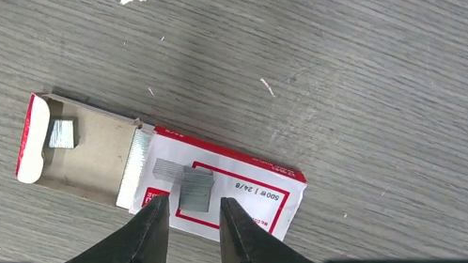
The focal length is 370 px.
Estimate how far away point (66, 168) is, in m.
0.166
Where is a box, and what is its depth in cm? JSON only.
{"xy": [125, 162], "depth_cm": 16.3}
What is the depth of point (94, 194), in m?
0.169
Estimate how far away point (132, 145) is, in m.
0.153
